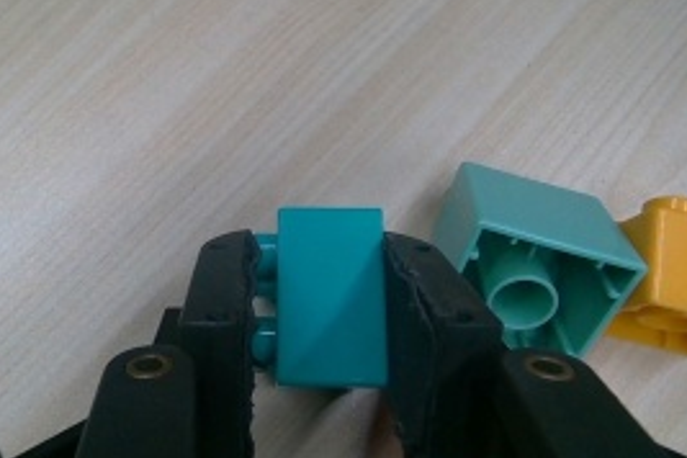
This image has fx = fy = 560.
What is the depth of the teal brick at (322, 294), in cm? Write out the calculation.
True span ≈ 3.1 cm
Endpoints: (322, 209), (322, 387)
Span in the image = 387 - 209 = 178 px
Distance from the camera = focal length * true span / span in the image = 560 * 3.1 / 178 = 9.8 cm
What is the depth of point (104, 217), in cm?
13.2
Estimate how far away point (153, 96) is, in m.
0.14
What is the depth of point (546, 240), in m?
0.10
